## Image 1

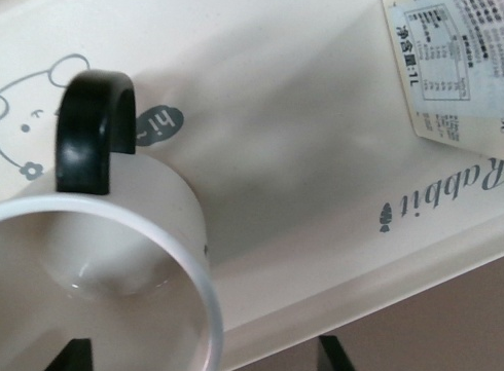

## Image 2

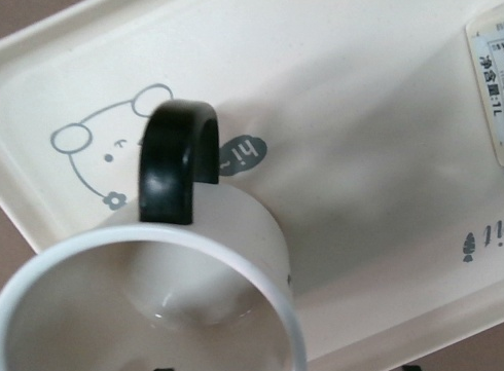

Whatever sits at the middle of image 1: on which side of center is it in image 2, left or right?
right
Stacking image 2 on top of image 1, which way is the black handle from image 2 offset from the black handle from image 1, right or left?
right
